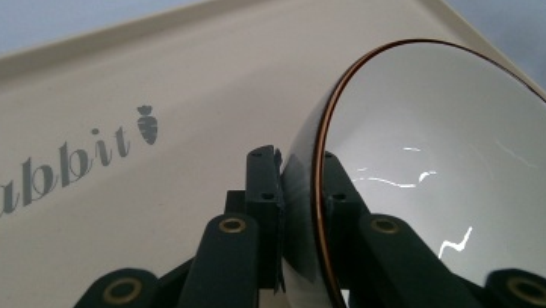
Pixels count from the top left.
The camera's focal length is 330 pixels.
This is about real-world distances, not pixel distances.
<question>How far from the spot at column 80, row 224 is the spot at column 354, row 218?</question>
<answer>about 10.0 cm</answer>
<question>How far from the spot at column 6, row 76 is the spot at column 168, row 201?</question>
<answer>about 8.3 cm</answer>
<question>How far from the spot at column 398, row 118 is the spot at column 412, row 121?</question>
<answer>about 0.5 cm</answer>
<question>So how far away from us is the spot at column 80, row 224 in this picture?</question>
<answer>about 11.6 cm</answer>
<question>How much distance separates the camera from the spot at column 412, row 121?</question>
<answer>about 12.1 cm</answer>
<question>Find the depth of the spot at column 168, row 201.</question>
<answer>about 13.1 cm</answer>
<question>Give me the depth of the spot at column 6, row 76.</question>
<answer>about 12.7 cm</answer>
